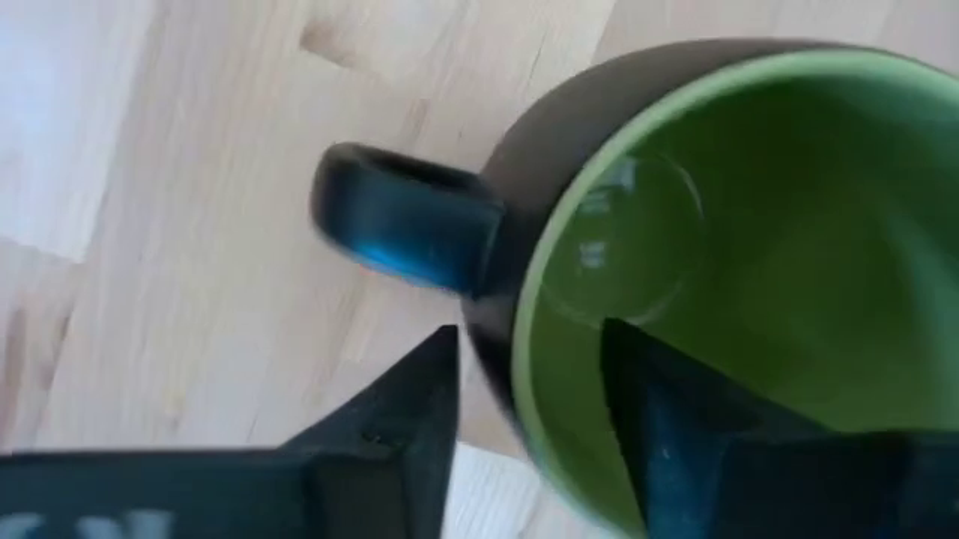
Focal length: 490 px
(1) For alignment with the green-lined mug, what lateral step should the arm take (mm)?
Solution: 62 mm to the right, more or less.
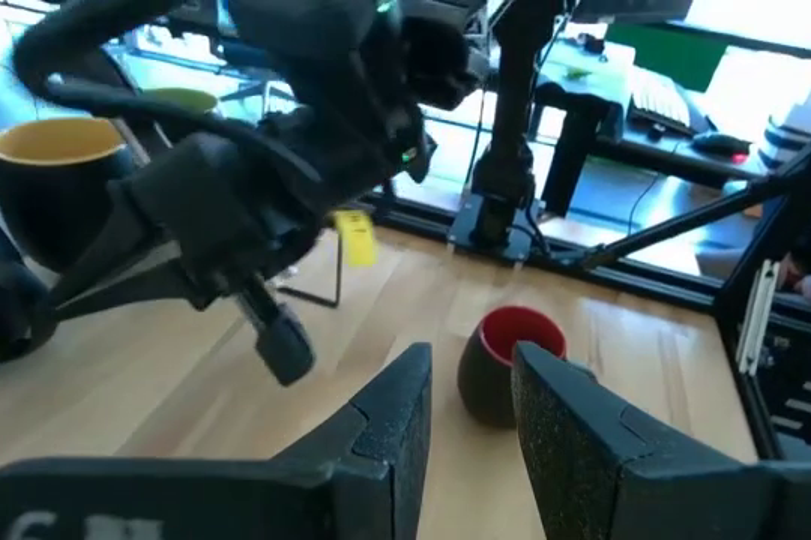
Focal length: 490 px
(2) For alignment with the black mug at pixel column 65, row 164, what lateral step should the arm take (mm)?
Solution: 254 mm to the left, more or less.
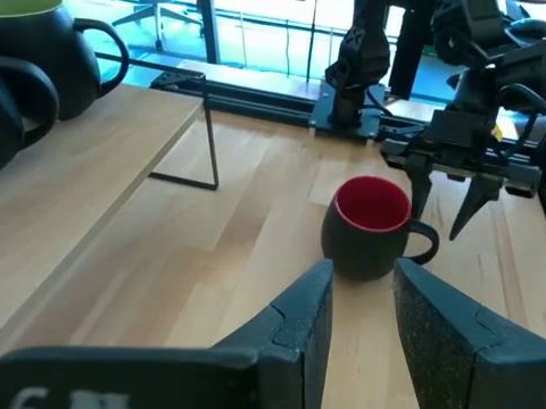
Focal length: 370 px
(3) For alignment with the black mug at pixel column 371, row 240, what lateral step should the arm take (mm)?
Solution: 35 mm to the right, more or less.
